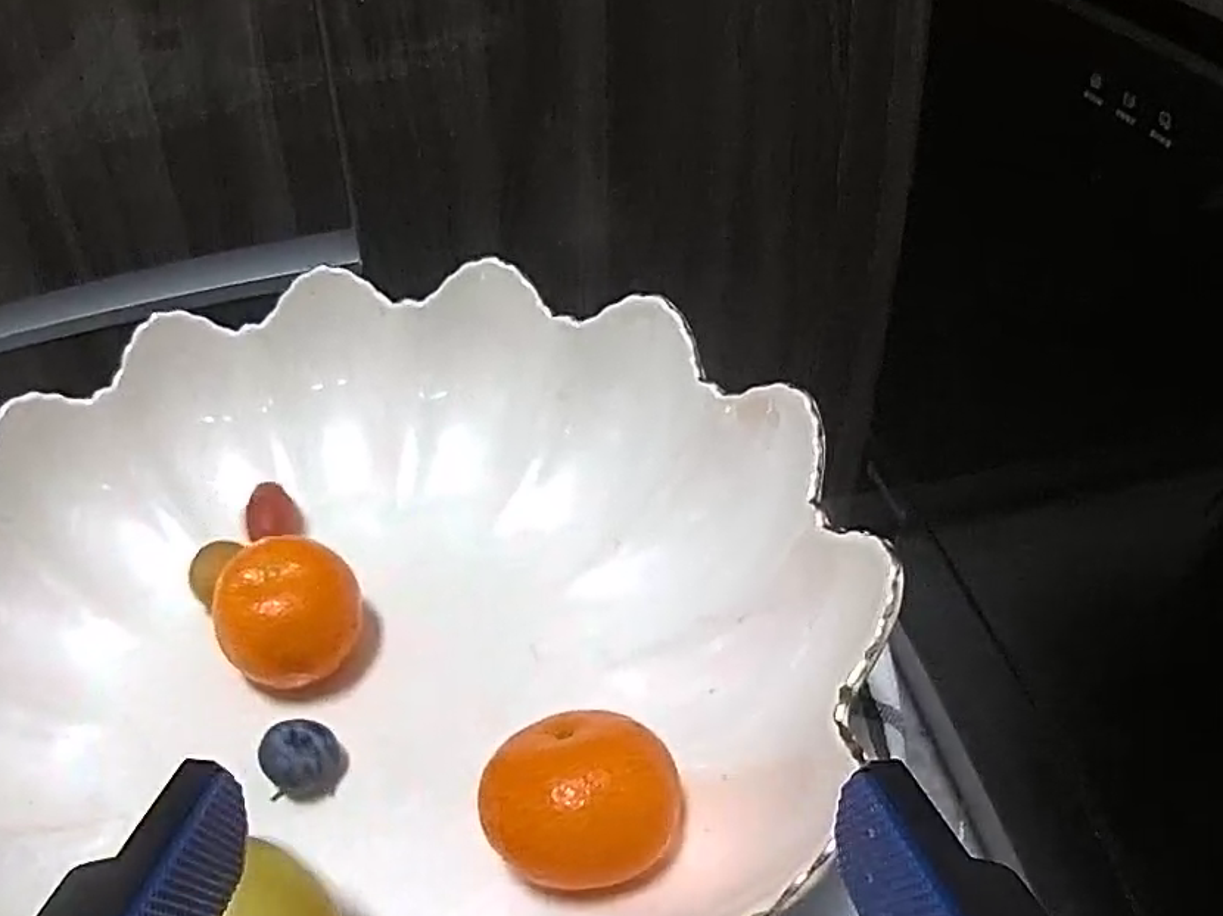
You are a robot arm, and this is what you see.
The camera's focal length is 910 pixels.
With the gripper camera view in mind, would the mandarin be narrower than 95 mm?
yes
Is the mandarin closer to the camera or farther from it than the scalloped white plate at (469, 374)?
closer
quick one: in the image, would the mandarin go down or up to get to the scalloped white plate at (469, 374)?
up
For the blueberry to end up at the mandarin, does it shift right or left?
right
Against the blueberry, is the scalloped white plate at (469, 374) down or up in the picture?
up
